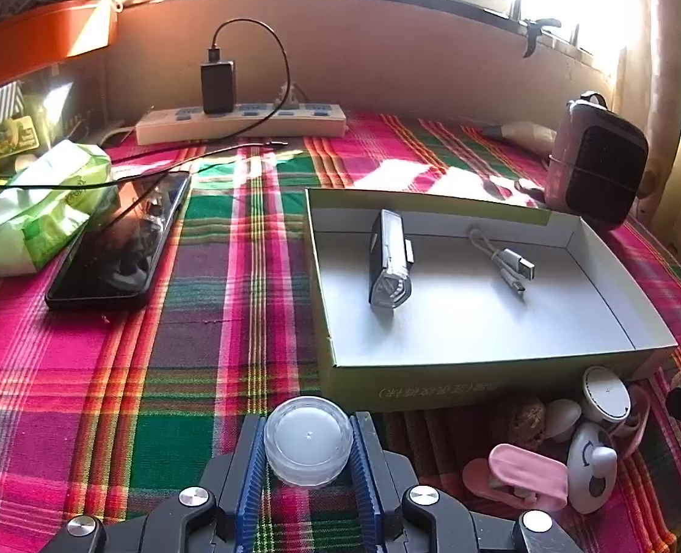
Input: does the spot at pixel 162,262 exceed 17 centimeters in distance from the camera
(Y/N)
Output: Y
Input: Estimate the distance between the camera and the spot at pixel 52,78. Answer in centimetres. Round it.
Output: 31
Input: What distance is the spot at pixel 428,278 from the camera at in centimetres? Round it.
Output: 24
